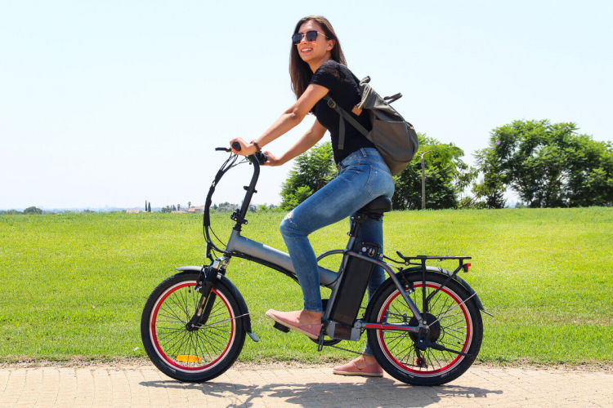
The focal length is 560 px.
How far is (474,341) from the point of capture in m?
3.64

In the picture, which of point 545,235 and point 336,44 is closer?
point 336,44

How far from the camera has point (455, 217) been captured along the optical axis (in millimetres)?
20266

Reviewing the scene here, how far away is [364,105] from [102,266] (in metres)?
8.15

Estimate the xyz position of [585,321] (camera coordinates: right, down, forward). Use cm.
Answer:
(304, 129, 606)

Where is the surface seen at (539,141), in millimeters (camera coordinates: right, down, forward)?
(18340, -4931, 43906)

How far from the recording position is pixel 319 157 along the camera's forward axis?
3584 centimetres

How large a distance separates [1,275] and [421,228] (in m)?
11.4

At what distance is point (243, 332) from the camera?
3.70m

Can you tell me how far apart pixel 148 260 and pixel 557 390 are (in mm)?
8700

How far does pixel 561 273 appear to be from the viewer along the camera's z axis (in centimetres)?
951

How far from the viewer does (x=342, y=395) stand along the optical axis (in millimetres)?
3457

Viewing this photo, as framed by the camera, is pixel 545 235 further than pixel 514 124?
No

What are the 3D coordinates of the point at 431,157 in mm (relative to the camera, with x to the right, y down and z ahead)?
(8998, -3334, 40188)

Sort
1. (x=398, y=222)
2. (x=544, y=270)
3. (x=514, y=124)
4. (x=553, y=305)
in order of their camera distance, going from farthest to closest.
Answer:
(x=514, y=124) > (x=398, y=222) > (x=544, y=270) > (x=553, y=305)

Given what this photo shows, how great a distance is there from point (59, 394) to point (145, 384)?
52cm

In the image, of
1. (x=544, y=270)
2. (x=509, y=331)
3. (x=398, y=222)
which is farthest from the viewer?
(x=398, y=222)

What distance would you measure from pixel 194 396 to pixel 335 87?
2.11 meters

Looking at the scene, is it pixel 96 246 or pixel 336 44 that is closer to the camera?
pixel 336 44

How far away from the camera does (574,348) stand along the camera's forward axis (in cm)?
465

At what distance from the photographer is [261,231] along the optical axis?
15297 mm

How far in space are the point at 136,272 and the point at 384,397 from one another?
6952 mm

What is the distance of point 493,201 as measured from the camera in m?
41.1
